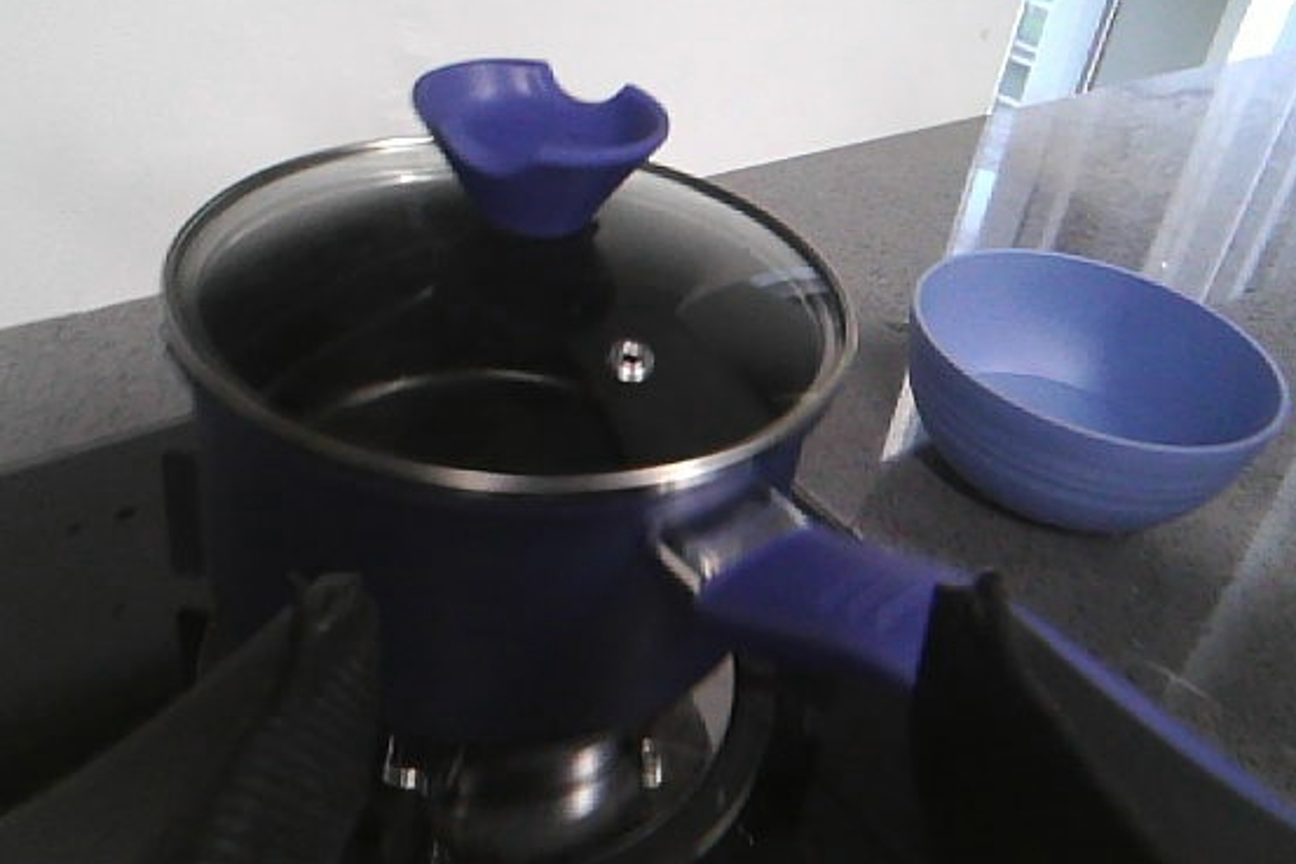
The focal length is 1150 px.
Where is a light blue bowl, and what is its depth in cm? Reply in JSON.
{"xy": [1090, 396], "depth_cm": 51.0}
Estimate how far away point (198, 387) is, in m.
0.243
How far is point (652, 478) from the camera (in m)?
0.233
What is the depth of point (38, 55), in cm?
43.2
